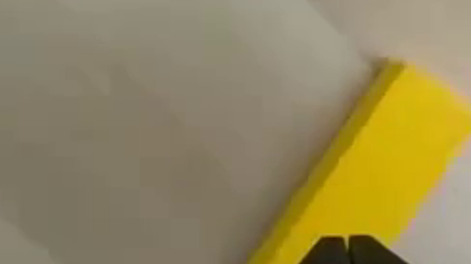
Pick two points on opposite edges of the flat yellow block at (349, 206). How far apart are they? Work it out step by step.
Physical size ≈ 2.8 cm
Opposite edges: (306, 177), (397, 238)
Size in the image = √((397 - 306)² + (238 - 177)²) = 110 px
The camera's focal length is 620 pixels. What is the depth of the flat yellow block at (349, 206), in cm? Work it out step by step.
Depth = focal length · physical size / size in the image = 620 · 2.8 / 110 = 15.8 cm
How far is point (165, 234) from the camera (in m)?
0.165
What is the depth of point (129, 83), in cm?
15.5
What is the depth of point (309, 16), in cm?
15.8
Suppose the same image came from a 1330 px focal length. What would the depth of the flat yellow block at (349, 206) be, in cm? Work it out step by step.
Depth = focal length · physical size / size in the image = 1330 · 2.8 / 110 = 33.9 cm
